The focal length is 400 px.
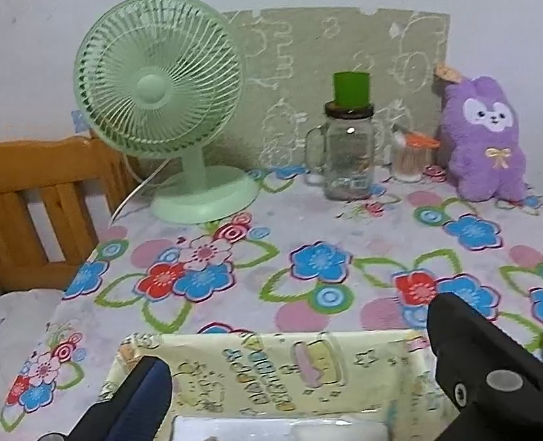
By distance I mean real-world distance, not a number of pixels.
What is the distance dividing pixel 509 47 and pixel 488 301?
0.487 m

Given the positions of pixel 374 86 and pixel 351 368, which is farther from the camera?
pixel 374 86

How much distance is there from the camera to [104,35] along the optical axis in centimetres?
41.2

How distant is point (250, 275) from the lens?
46.1cm

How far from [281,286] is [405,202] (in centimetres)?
25.7

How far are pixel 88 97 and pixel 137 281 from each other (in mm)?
238

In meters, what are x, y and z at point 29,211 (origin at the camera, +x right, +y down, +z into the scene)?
(-0.543, -0.029, 0.787)

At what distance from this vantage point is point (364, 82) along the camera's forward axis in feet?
1.726

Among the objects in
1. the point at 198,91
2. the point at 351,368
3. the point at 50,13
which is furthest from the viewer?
the point at 50,13

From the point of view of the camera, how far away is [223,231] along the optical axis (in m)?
0.551

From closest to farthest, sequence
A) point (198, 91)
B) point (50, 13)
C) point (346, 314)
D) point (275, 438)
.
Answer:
point (275, 438) → point (346, 314) → point (198, 91) → point (50, 13)

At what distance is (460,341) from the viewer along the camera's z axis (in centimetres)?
8.4

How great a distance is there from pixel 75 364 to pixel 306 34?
1.879 ft

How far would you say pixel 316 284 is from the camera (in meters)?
0.436

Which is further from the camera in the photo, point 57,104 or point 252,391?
point 57,104

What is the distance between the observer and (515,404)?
0.054m

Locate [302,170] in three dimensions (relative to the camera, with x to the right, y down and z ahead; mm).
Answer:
(54, -88, 705)

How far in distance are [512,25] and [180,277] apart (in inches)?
26.55

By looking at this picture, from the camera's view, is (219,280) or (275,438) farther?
(219,280)

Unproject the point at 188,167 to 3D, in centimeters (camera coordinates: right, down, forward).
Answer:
(-12.7, -8.2, 60.4)

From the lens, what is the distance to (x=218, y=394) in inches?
10.45

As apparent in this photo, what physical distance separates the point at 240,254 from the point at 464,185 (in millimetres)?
357

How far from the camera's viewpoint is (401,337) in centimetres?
23.4
